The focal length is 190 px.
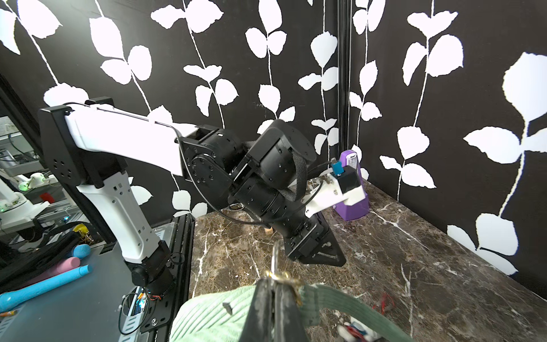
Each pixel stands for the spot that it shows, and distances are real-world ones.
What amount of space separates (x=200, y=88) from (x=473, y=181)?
0.771 metres

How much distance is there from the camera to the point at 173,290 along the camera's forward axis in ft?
1.678

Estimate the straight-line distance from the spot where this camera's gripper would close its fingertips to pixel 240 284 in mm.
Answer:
466

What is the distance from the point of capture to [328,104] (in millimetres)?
776

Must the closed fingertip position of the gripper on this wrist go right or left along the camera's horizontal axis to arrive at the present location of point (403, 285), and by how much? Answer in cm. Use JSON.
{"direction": "right", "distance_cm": 29.7}

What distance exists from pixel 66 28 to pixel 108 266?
2.092ft

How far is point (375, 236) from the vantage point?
549 mm

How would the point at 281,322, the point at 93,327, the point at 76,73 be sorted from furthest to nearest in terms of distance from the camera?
the point at 76,73, the point at 93,327, the point at 281,322

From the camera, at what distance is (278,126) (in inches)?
8.30

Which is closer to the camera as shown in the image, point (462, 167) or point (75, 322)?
point (462, 167)

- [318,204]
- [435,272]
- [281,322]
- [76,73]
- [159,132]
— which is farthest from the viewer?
[76,73]

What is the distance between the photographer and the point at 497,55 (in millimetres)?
345

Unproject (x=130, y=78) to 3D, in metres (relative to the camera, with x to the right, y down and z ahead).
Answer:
(-0.419, -0.271, 0.571)

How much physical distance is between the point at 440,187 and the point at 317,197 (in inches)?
17.60

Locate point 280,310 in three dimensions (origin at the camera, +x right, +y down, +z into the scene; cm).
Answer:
(0.3, 4.6, 6.9)

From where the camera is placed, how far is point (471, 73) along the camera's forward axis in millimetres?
384

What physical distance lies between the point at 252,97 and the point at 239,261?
513 millimetres

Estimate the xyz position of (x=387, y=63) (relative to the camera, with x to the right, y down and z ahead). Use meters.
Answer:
(0.339, -0.304, 0.555)

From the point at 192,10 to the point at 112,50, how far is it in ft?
0.799

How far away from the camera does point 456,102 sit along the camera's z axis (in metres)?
0.421

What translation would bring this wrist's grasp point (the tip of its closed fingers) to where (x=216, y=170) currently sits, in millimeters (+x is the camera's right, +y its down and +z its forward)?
(-64, -56, 127)

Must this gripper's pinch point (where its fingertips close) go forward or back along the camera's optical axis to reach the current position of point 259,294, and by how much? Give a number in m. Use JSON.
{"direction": "back", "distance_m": 0.019}

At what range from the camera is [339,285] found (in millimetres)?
454

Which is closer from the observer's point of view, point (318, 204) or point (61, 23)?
point (318, 204)

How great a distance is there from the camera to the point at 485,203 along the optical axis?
0.420 m

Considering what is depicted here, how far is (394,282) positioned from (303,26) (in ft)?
2.420

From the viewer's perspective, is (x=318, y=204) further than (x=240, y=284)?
No
